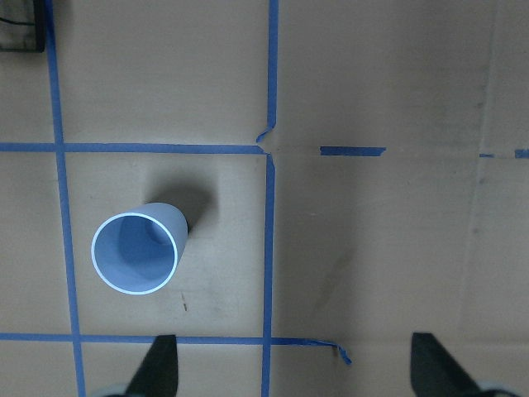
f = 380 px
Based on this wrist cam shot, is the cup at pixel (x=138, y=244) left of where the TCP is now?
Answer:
Yes.
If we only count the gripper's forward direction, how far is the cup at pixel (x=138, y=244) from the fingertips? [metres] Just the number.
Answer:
0.272
